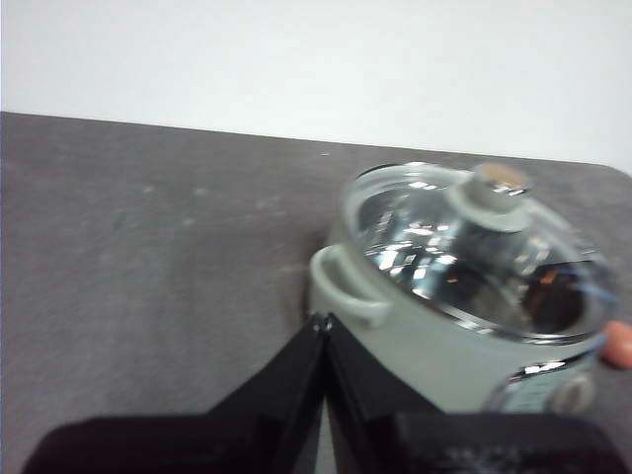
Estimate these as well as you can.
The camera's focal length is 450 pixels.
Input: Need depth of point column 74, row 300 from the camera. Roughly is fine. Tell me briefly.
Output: The camera is separated from point column 74, row 300 by 41 centimetres.
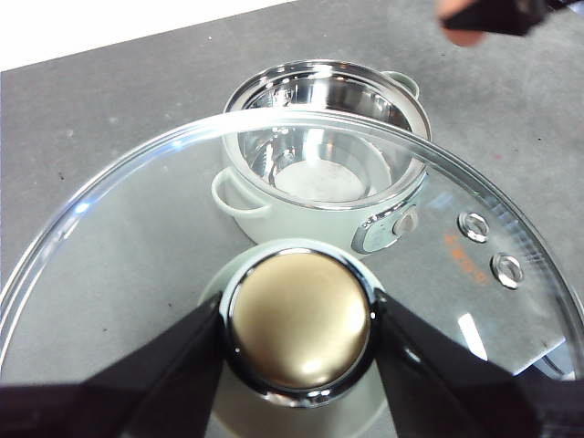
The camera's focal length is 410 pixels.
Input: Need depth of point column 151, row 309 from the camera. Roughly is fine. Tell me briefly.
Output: The camera is separated from point column 151, row 309 by 48 centimetres.
